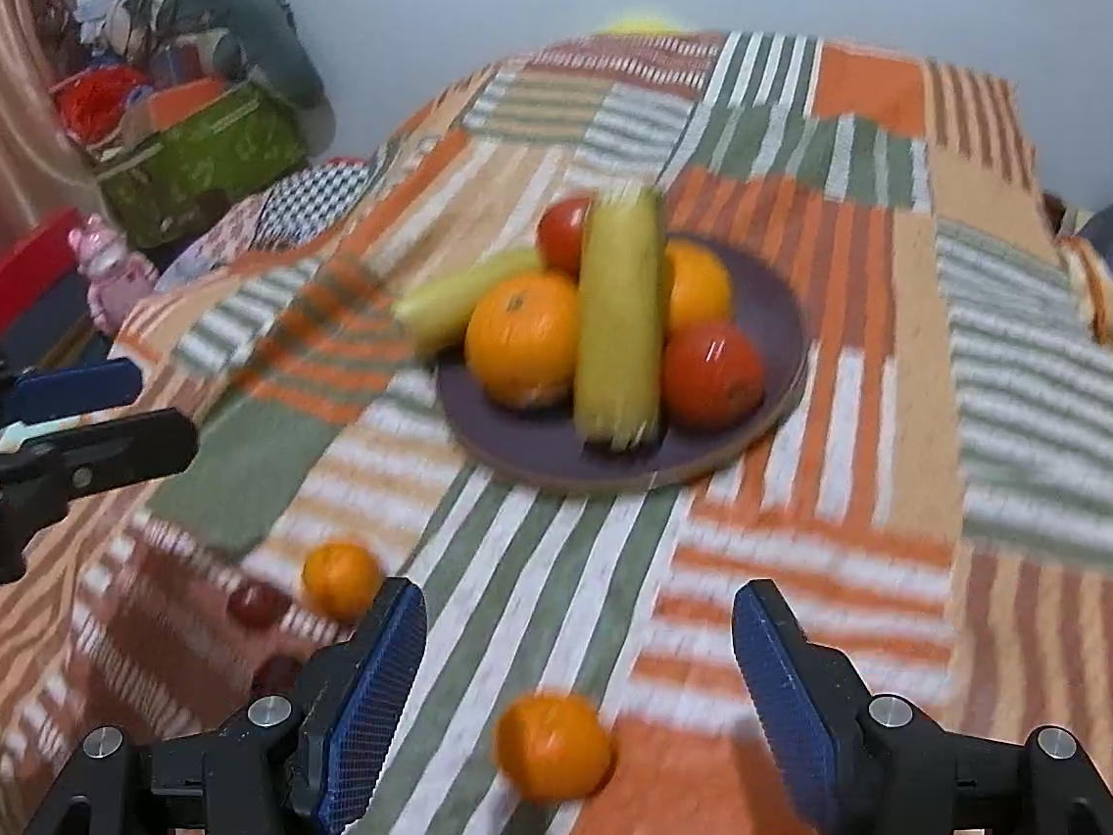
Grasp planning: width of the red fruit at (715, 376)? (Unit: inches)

1.7 inches

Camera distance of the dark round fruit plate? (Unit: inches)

11.1 inches

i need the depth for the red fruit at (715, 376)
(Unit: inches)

9.7 inches

